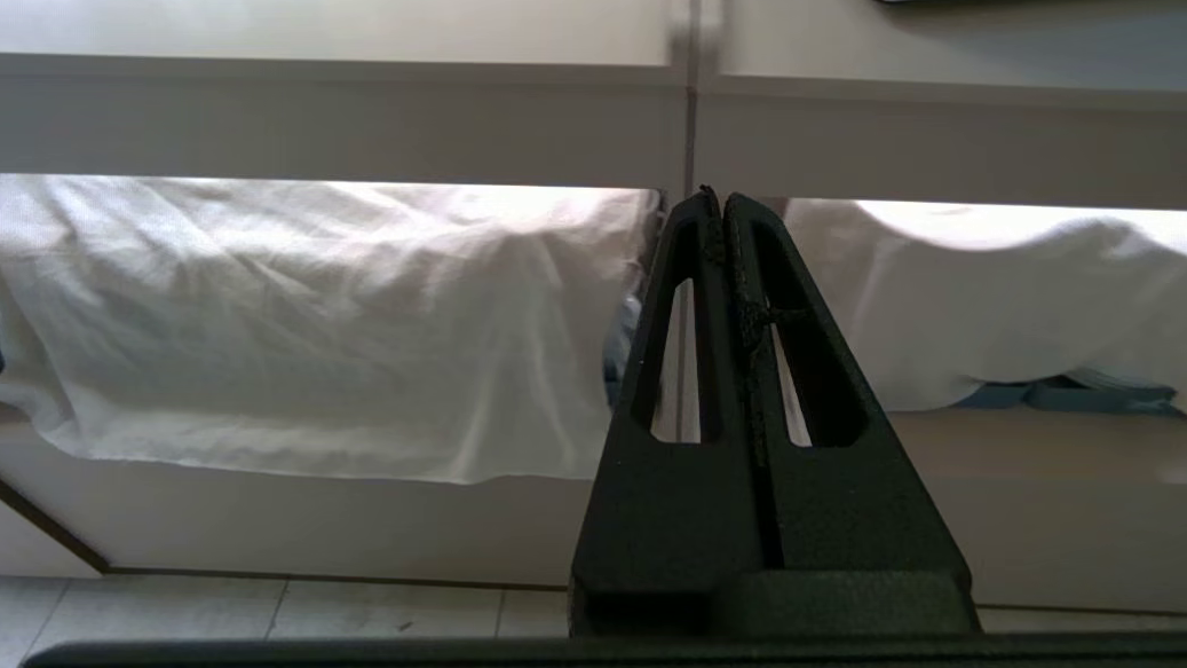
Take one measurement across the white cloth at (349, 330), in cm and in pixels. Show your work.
Real size ~ 65.7 cm
Endpoints: (0, 322), (604, 337)
Apparent size = sqrt((604 - 0)**2 + (337 - 322)**2) = 604 px
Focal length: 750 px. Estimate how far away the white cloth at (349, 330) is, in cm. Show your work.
Distance from the camera = focal length * real size / apparent size = 750 * 65.7 / 604 = 81.6 cm
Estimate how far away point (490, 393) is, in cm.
79.3
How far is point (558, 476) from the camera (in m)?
0.814
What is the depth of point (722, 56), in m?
0.460
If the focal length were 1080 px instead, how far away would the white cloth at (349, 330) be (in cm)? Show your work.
Distance from the camera = focal length * real size / apparent size = 1080 * 65.7 / 604 = 117.5 cm
